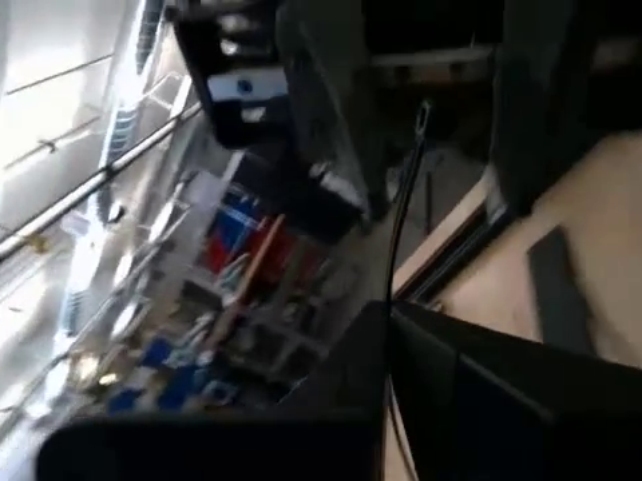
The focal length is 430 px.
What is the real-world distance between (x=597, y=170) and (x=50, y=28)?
152.26 inches

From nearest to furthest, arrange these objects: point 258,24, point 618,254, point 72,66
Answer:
point 258,24
point 618,254
point 72,66

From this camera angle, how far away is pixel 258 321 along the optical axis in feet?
12.207

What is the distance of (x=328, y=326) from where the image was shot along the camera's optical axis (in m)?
4.098

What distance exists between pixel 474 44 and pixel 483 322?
403mm

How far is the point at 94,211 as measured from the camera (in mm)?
4749

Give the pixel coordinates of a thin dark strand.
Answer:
(401,201)

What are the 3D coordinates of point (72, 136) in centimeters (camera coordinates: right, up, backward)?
(-218.9, 91.8, -399.4)

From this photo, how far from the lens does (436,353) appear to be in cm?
7.3

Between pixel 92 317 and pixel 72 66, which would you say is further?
pixel 92 317

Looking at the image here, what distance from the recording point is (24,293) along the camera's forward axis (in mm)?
4541

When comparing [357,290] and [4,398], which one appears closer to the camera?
[357,290]

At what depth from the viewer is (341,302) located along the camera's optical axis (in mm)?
4171

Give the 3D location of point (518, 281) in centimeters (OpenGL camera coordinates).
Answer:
(22.5, -4.6, -47.6)

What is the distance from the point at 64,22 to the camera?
131.69 inches

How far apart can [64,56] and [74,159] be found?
3.222ft

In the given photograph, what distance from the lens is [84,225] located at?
4.863m
